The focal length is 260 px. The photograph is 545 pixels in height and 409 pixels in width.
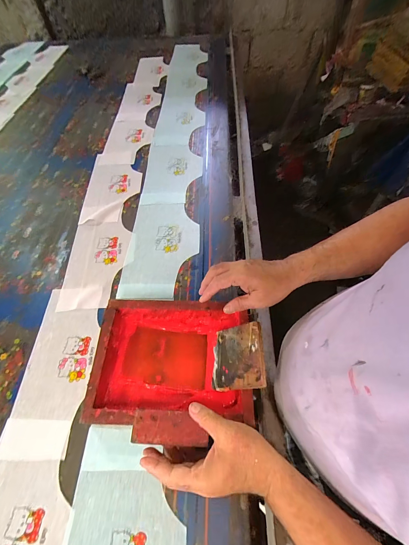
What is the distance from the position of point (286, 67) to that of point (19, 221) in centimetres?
255.4

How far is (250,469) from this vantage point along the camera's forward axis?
12.18 inches

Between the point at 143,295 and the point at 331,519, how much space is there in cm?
44.3

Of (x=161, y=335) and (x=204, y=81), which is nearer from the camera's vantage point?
(x=161, y=335)

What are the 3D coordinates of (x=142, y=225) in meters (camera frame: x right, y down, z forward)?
(-0.158, -0.120, 0.666)

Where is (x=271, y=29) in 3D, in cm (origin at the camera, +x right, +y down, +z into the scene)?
(54.8, -198.0, 213.4)

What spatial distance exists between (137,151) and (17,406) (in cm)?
73.3

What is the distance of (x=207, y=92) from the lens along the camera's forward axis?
107.3cm

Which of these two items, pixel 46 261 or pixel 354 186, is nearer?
pixel 46 261

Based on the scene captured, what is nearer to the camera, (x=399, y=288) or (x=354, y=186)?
(x=399, y=288)

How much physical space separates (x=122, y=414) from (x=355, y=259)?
43.7 cm

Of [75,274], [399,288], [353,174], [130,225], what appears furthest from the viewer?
[353,174]

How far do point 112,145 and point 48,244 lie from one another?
1.276 ft

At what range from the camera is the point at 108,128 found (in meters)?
0.891

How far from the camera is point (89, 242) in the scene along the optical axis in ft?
2.108

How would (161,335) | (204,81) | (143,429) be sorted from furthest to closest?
(204,81)
(161,335)
(143,429)

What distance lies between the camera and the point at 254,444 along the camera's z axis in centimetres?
32.5

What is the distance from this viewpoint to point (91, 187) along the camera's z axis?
2.421 ft

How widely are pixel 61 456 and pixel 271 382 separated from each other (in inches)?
14.46

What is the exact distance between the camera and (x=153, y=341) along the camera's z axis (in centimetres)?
51.1

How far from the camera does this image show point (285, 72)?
89.67 inches

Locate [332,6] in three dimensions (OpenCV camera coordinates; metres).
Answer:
(0.884, -1.847, 1.815)

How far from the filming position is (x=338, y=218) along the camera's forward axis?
2.081m
